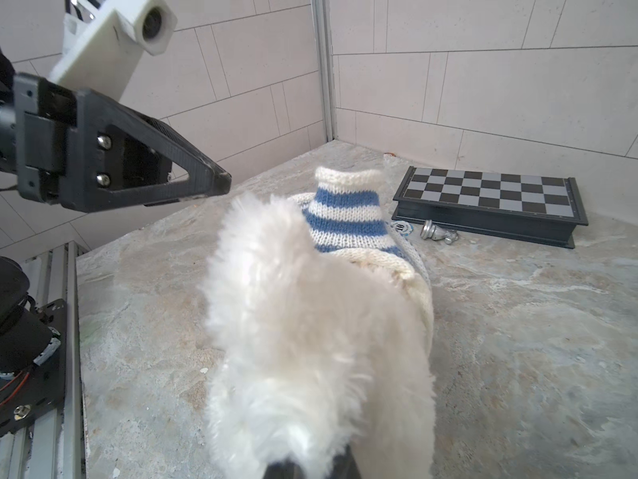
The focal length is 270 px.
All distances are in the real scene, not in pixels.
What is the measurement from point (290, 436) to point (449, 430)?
24.4cm

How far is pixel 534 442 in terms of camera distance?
0.749ft

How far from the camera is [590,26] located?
40.4 centimetres

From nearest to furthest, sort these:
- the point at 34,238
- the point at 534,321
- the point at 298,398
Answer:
1. the point at 298,398
2. the point at 534,321
3. the point at 34,238

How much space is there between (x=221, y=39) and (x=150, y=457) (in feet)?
2.39

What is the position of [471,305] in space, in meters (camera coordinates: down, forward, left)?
(0.078, 0.338, -0.187)

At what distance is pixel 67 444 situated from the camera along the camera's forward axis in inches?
10.11

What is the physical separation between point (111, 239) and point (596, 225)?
0.93m

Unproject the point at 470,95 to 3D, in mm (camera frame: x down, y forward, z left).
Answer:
(-252, 546, -284)

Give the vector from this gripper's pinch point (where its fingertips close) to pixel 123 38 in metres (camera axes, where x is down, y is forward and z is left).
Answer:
(-0.178, 0.086, 0.121)

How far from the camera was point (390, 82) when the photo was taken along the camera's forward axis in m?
0.66

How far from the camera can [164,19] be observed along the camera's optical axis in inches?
7.64

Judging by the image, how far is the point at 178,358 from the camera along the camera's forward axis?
325mm

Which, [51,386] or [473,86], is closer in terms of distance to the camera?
[51,386]

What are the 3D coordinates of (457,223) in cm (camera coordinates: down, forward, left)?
(-2.1, 44.9, -22.2)

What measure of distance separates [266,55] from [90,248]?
604 mm

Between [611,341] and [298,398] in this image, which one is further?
[611,341]

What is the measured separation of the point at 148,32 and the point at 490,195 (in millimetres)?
468

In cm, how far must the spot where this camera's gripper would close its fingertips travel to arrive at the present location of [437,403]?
22.6

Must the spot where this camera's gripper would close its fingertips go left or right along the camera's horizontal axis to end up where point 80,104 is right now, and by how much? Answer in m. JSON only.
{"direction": "left", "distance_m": 0.130}

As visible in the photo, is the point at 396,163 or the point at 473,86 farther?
the point at 396,163

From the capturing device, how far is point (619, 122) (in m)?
0.41

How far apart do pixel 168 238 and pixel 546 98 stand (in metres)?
0.70

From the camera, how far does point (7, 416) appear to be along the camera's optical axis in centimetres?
27.4

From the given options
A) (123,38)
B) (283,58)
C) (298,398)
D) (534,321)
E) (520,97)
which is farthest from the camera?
(283,58)

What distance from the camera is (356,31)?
2.241ft

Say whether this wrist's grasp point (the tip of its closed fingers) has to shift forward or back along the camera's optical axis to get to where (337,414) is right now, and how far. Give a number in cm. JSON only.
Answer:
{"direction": "back", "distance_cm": 2.0}
